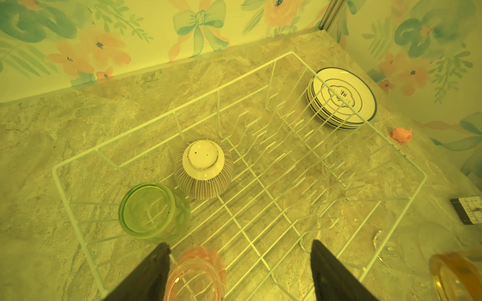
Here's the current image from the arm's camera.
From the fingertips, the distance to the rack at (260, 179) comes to 27.1 cm.
